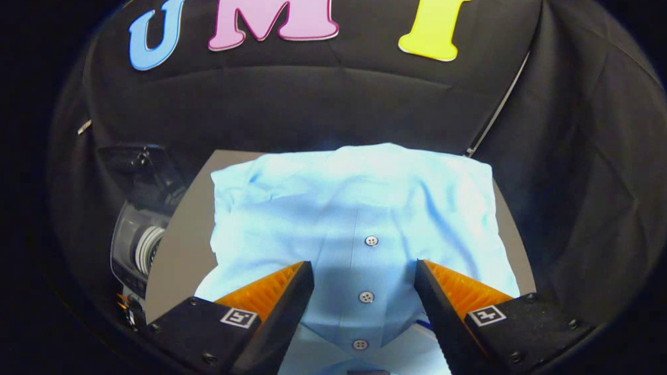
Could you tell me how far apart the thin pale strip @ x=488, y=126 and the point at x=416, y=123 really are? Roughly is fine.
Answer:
Best guess: 28 centimetres.
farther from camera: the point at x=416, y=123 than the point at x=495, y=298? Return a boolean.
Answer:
true
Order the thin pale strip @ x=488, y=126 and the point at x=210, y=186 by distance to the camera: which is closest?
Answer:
That would be the point at x=210, y=186.
